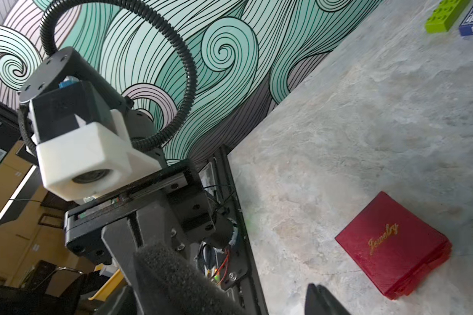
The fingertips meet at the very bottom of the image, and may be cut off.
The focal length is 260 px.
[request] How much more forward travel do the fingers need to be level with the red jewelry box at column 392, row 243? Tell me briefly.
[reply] I'd say 6.3 inches.
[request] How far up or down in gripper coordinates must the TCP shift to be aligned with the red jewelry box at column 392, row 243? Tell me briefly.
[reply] Move the gripper 5.1 inches down.
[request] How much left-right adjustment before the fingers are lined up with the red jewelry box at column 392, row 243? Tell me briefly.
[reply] About 7.9 inches to the right.
